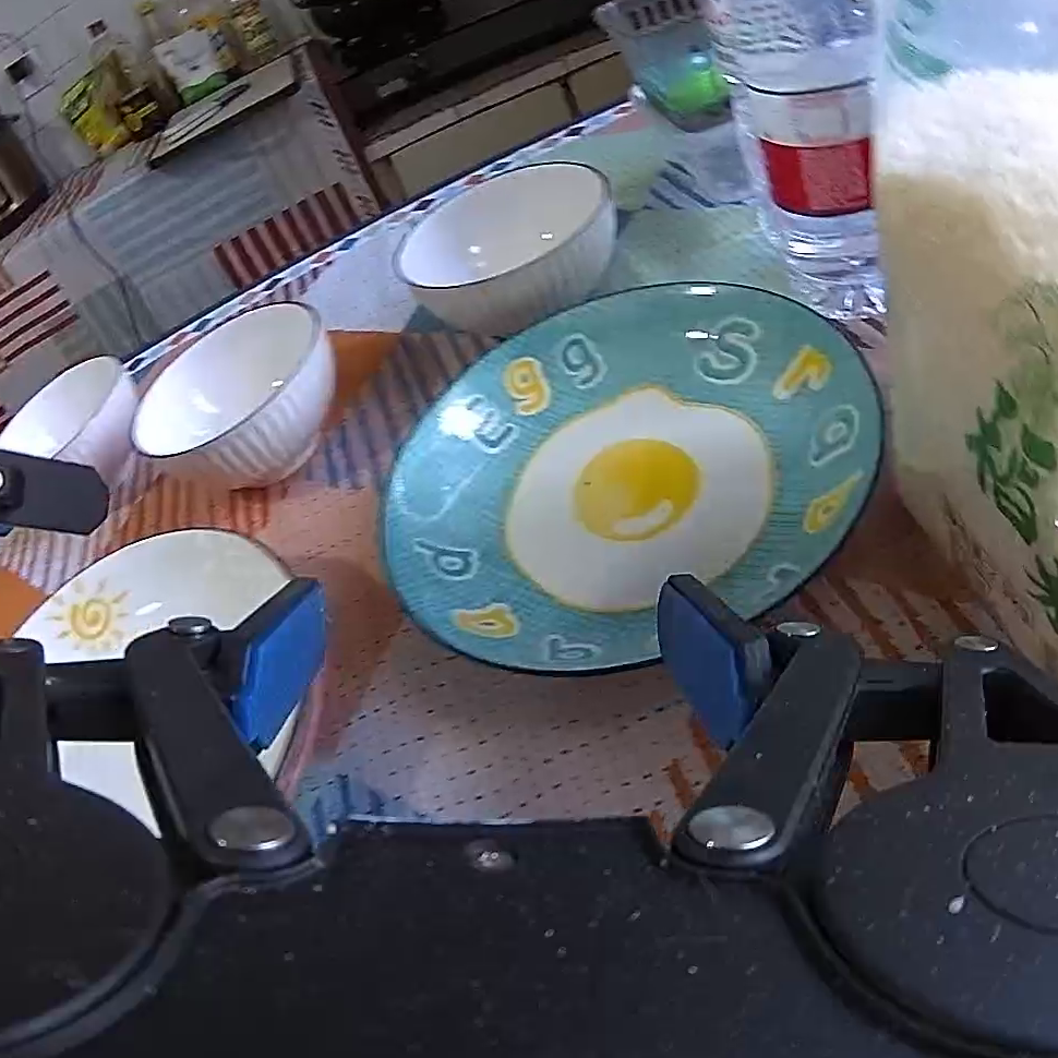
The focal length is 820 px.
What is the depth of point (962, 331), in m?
0.166
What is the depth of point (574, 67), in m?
1.309
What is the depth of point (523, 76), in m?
1.295
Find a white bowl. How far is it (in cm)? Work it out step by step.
Location: (552, 257)
Edges: (415, 297), (612, 202)
Size in the image = sqrt((612 - 415)^2 + (297 - 202)^2) = 219 px
Real size: about 10.8 cm
Depth = focal length * real size / size in the image = 820 * 10.8 / 219 = 40.4 cm
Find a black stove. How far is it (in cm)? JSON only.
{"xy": [521, 12], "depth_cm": 128.9}
